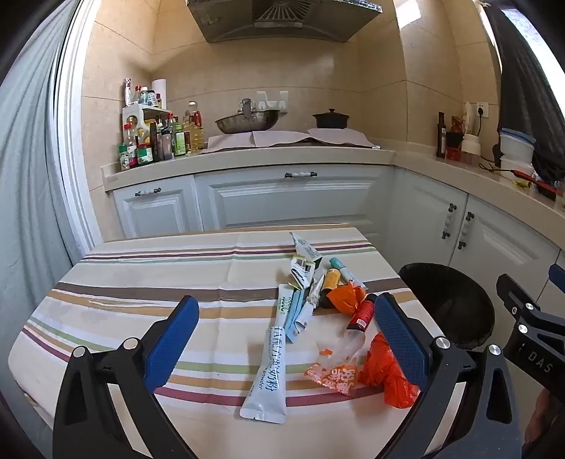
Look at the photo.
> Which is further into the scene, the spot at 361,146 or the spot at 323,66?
The spot at 323,66.
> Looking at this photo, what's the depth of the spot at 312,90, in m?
Approximately 1.077 m.
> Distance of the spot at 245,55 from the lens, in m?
Approximately 0.922 m.
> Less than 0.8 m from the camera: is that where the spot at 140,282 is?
Yes.
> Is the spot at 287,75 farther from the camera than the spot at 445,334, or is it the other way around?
The spot at 287,75.
